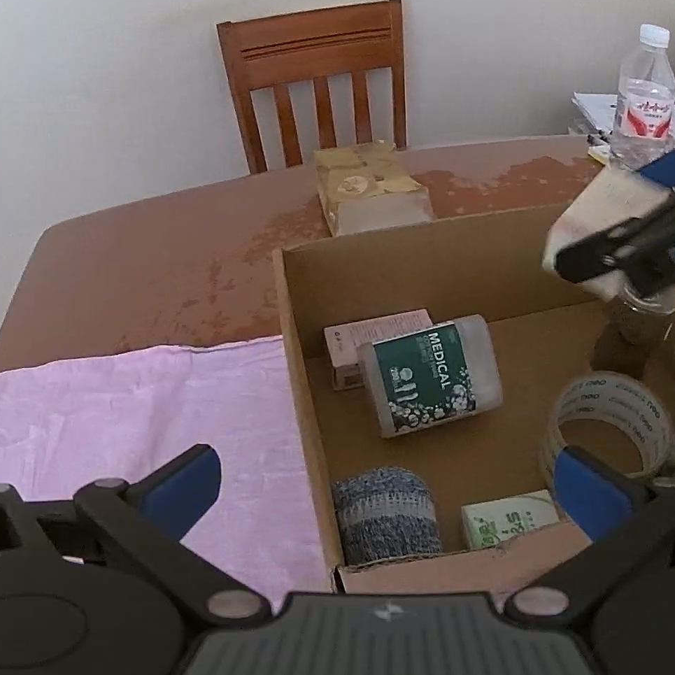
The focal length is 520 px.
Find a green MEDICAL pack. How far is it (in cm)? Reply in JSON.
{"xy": [429, 378], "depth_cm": 31.6}
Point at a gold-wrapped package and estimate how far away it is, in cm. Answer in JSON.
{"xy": [370, 193], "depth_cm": 46.8}
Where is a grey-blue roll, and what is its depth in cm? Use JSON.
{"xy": [387, 515], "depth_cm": 25.5}
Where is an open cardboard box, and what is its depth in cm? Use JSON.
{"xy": [303, 389], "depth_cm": 25.6}
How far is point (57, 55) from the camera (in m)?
0.805
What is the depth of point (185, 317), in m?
0.435
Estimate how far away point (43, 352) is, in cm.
40.7
